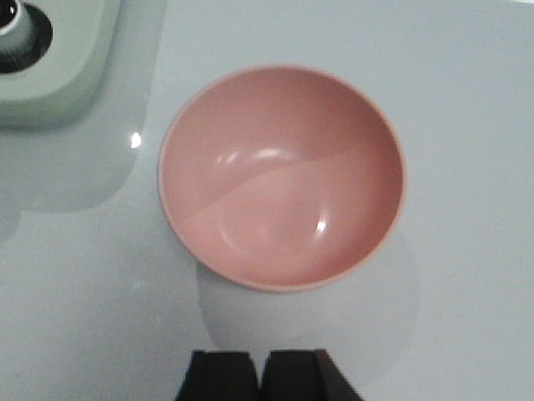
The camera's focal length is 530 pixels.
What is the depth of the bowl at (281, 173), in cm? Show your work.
Real size ≈ 14.0 cm
Edges: (158, 178), (404, 178)
Size in the image = 404 − 158 = 246 px
Depth = focal length × real size / size in the image = 530 × 14.0 / 246 = 30.2 cm
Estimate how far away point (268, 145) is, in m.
0.333
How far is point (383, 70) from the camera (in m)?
0.387
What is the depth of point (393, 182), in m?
0.295
